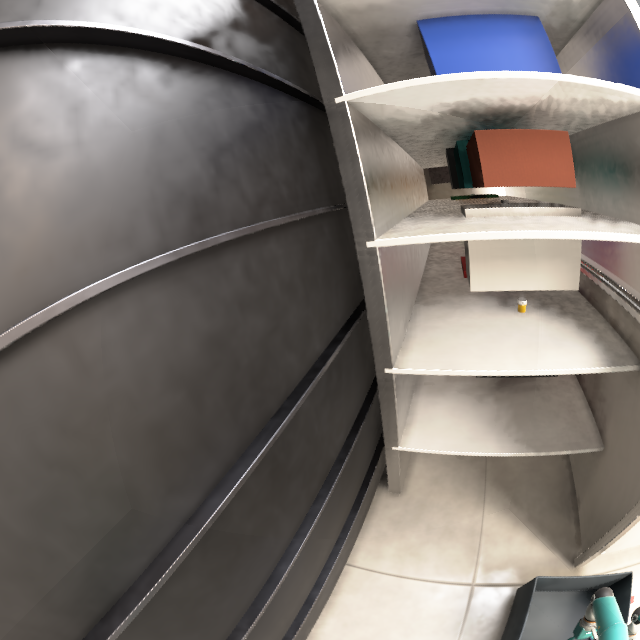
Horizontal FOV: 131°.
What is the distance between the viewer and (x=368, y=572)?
765 millimetres

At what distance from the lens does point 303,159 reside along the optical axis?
0.58m

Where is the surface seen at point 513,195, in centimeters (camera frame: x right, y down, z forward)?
(183.2, -117.9, 201.4)

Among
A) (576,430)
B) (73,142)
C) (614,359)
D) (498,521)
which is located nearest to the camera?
(73,142)

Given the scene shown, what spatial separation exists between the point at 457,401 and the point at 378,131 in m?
1.11

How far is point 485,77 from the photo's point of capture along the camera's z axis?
36.5 cm

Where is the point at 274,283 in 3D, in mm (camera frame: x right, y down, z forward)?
(-81, -65, 491)

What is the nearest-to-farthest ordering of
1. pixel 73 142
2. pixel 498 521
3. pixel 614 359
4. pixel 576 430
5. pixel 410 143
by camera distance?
pixel 73 142 < pixel 614 359 < pixel 576 430 < pixel 498 521 < pixel 410 143

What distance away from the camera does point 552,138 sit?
0.49m

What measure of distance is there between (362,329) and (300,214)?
1.639ft

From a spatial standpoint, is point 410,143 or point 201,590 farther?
point 410,143

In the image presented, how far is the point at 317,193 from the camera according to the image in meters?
0.64

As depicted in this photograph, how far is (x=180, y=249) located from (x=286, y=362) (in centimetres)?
30.4

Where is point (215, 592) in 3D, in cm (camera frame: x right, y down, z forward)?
(-17.9, 46.7, 28.9)

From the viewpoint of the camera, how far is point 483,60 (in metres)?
0.49

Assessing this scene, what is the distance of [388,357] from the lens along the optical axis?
2.605 feet

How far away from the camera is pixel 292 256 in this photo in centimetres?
54.4

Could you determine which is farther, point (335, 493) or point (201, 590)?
point (335, 493)

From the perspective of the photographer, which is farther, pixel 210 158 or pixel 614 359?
pixel 614 359

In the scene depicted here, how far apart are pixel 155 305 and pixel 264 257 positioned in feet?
0.74

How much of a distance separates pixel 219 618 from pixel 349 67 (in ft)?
4.40

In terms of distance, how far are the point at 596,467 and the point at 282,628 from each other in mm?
1201

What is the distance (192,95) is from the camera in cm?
29.0
